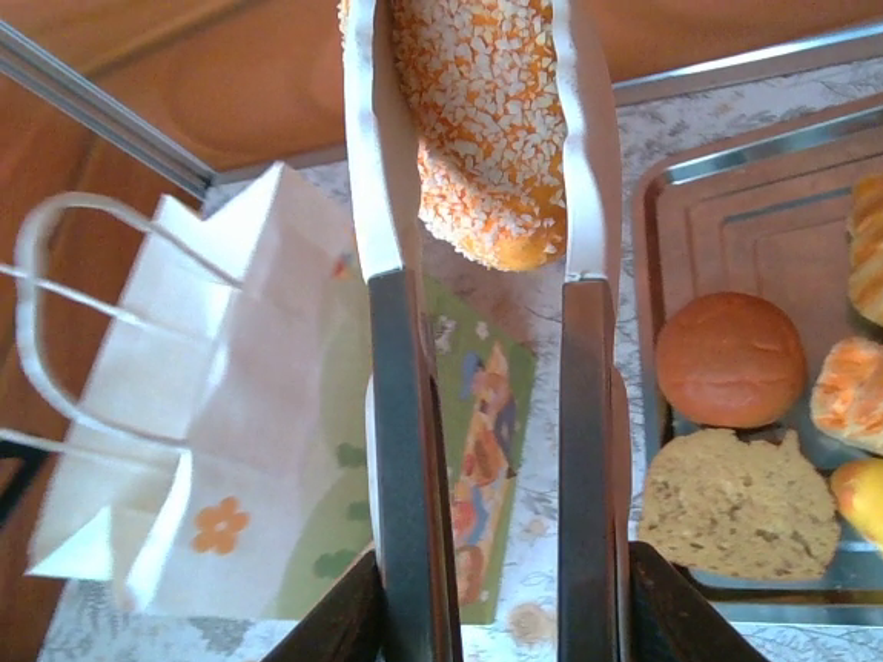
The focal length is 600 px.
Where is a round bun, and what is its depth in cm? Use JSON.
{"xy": [728, 352], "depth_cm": 36.9}
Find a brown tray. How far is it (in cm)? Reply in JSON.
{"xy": [742, 214], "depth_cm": 45.0}
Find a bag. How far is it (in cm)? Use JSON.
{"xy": [209, 479], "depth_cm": 25.2}
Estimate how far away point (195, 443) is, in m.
0.25
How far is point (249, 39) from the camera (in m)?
0.62
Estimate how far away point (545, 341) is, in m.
0.49
